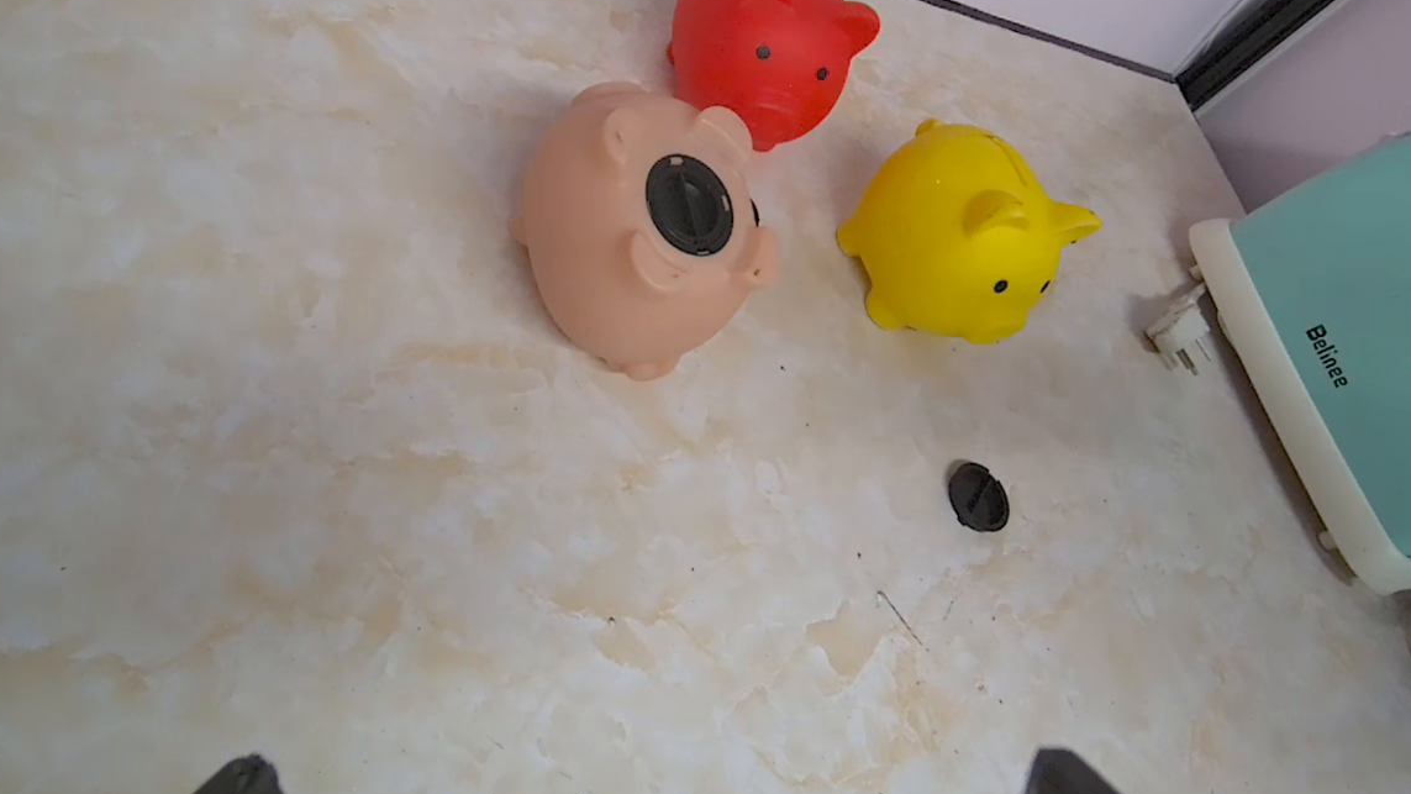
### Is the peach-pink piggy bank @ (638, 225) nearer the camera than the yellow piggy bank @ (959, 235), or is it the reverse?
the peach-pink piggy bank

### Find the true width of the yellow piggy bank @ (959, 235).
0.108m

### Can you estimate how wide the peach-pink piggy bank @ (638, 225) actually is?
0.112m

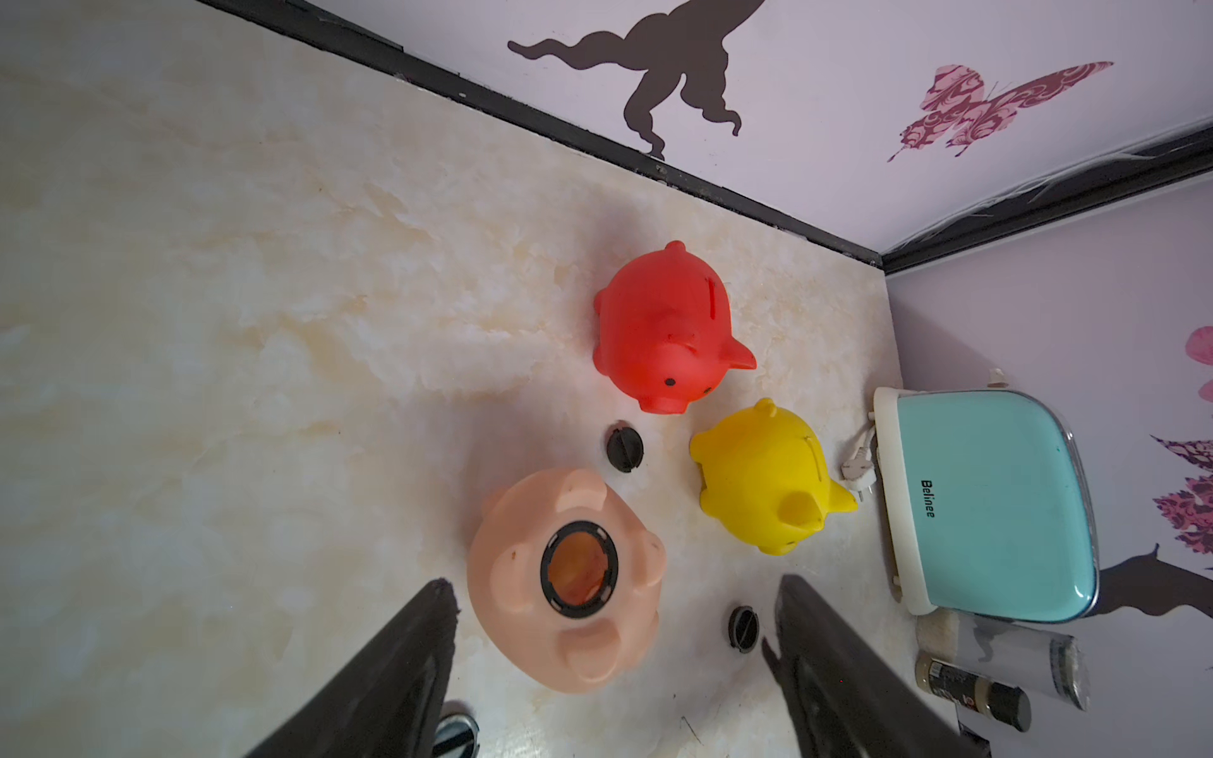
### Is the yellow piggy bank @ (772, 493) nearer the camera than the red piggy bank @ (667, 351), or is it the reverse?
the red piggy bank

